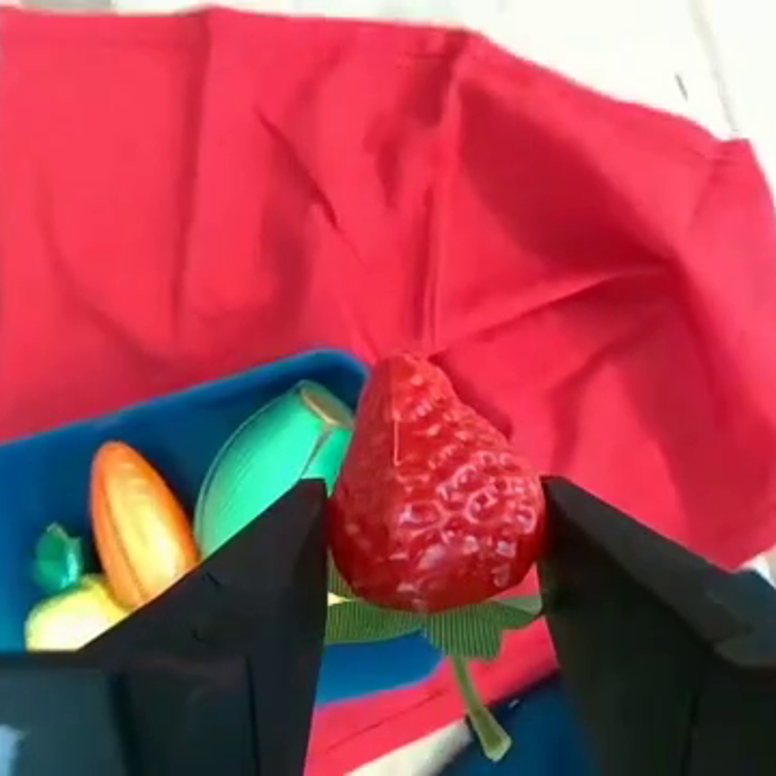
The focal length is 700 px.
To wedge a folded napkin into the gap between the red strawberry near (434, 507) and the blue tupperware, which side of the blue tupperware should it go against, from the camera's view: left or right?
A: right
B: left
A: right
Would pulling the blue tupperware to the left bring it closer to the centre of the photo?
A: yes
B: no
B: no
Does the blue tupperware fail to be farther from the lens than the red strawberry near (434, 507)?
A: yes
B: no
B: no
First claim: the blue tupperware is nearer the camera than the red strawberry near (434, 507). Second claim: the red strawberry near (434, 507) is nearer the camera than the blue tupperware. Which is false, the second claim or the first claim?
A: the second claim
B: the first claim
B: the first claim
